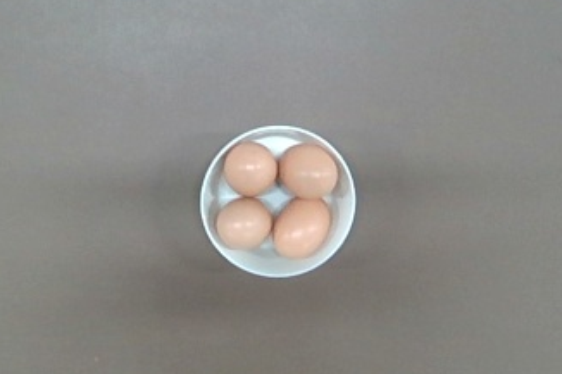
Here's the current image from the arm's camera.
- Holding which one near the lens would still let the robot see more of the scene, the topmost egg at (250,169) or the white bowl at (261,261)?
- the topmost egg
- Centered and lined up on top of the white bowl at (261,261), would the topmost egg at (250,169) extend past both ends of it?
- no
